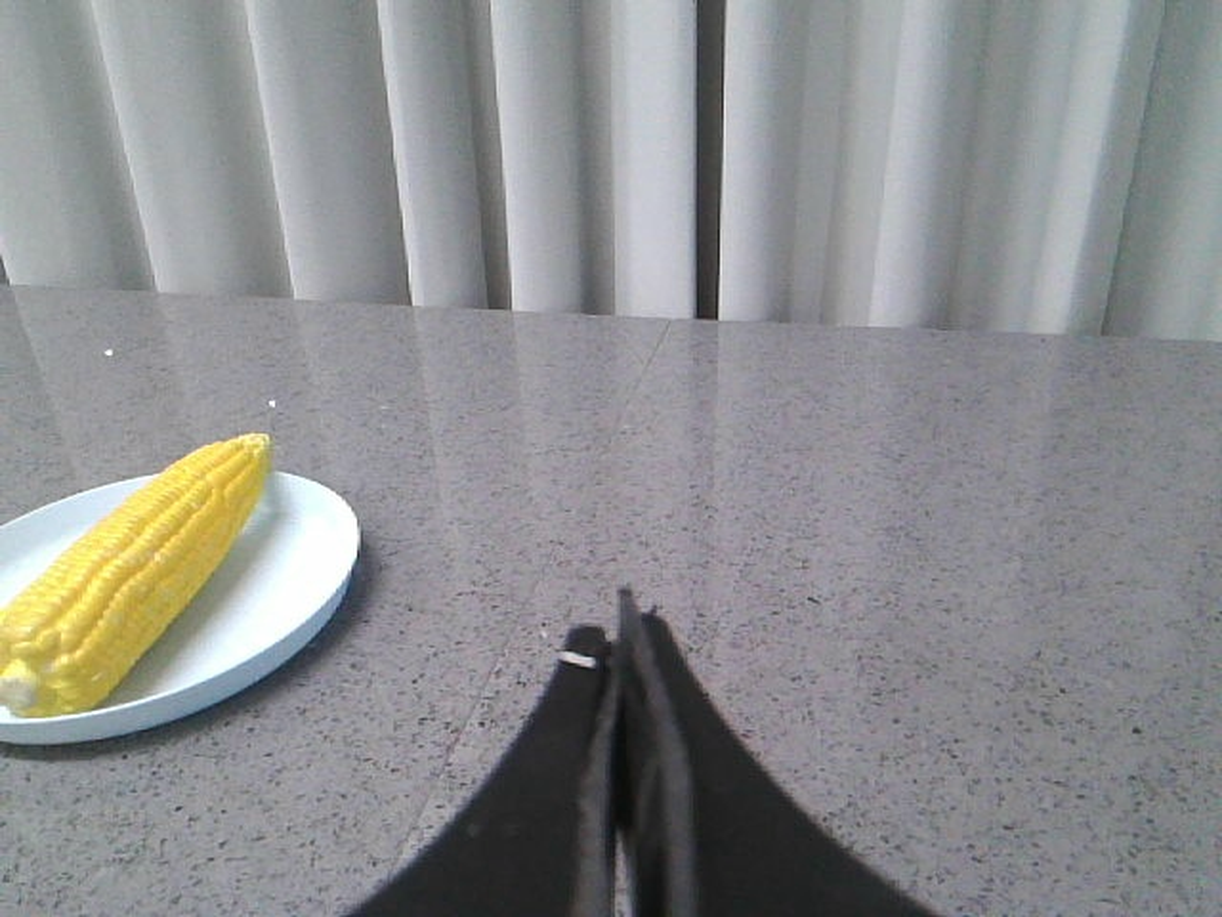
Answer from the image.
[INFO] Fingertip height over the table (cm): 16.8
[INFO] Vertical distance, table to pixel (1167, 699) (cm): 0.0
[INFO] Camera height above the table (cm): 24.8
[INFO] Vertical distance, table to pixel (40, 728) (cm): 1.9
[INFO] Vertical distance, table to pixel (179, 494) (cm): 4.6
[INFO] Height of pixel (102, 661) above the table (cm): 2.8
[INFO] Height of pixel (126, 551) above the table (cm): 4.5
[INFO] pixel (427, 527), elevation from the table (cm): 0.0
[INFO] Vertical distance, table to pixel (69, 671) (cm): 3.0
